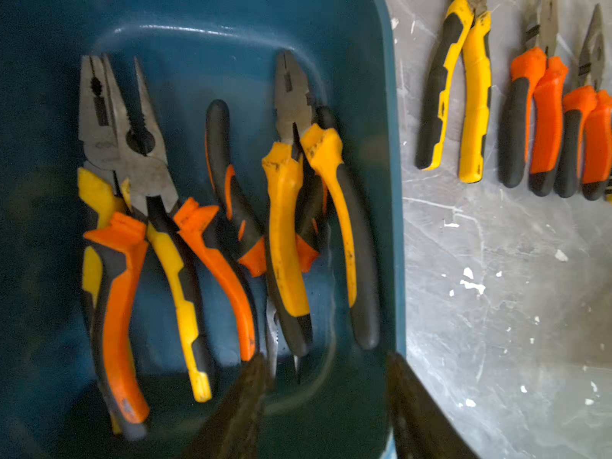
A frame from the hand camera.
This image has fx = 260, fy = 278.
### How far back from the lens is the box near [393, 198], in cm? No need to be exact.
11 cm

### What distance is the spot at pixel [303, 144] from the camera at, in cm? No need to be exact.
14 cm

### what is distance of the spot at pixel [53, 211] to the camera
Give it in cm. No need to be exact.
12 cm

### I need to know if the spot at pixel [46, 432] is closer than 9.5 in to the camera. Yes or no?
yes

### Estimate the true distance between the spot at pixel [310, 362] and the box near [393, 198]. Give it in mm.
115 mm

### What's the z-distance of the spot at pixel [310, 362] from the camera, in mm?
170 mm

